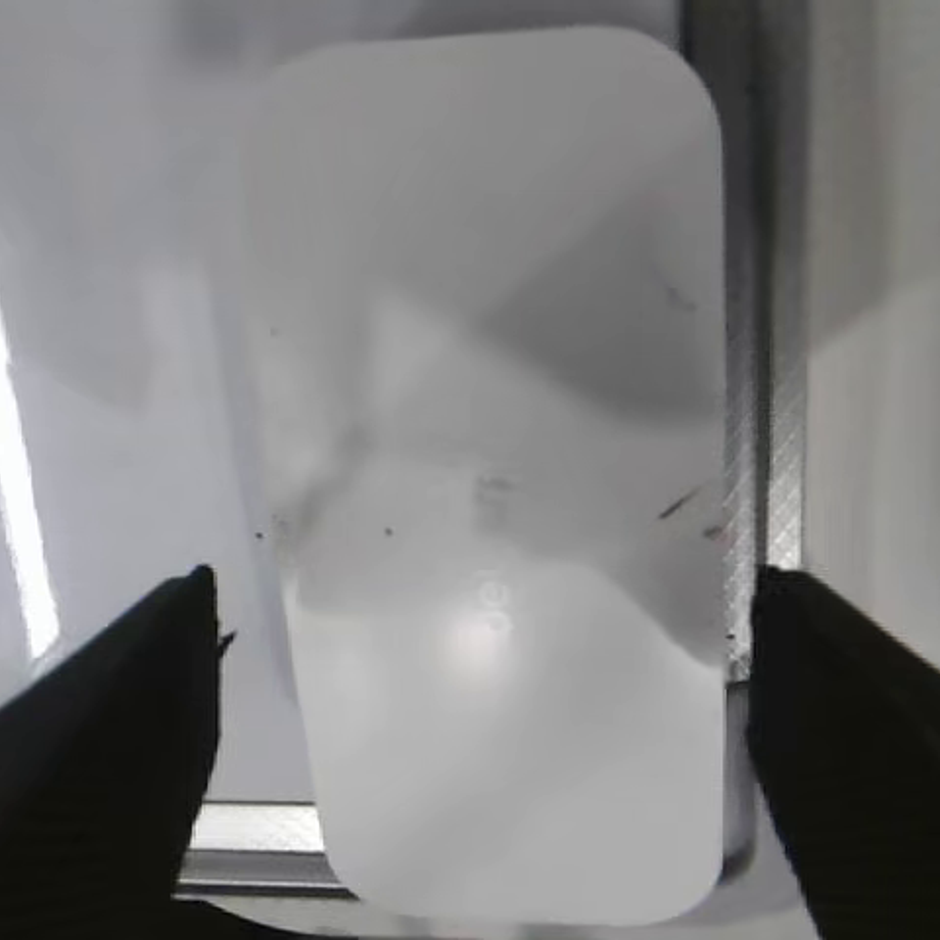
Input: Which direction along each gripper axis, and how far, to get the fingertips on the eraser at x=496, y=490? Measure in mm.
Output: Right: 3 mm, up: 9 mm and forward: 22 mm.
